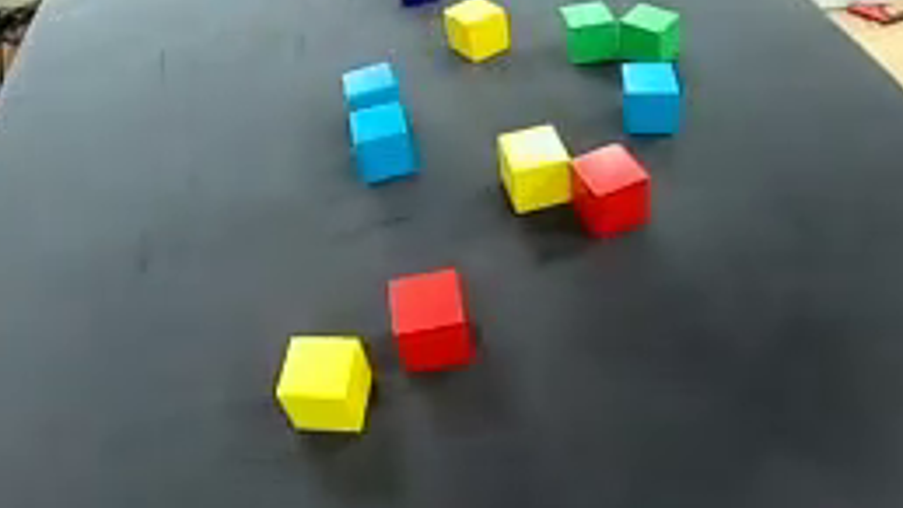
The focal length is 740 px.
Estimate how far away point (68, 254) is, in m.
0.419
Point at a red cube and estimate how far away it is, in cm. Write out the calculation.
Pixel: (432, 320)
Opposite edges: (423, 273), (439, 370)
Apparent size = √((439 − 423)² + (370 − 273)²) = 98 px
True size ≈ 4.3 cm
Distance = focal length × true size / apparent size = 740 × 4.3 / 98 = 32.5 cm
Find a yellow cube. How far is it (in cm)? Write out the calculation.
Pixel: (330, 373)
Opposite edges: (278, 385), (369, 385)
Apparent size = 369 − 278 = 91 px
True size ≈ 3.8 cm
Distance = focal length × true size / apparent size = 740 × 3.8 / 91 = 30.9 cm
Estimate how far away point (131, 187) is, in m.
0.448
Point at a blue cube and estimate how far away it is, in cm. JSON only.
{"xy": [649, 82], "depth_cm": 39.2}
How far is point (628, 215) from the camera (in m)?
0.361
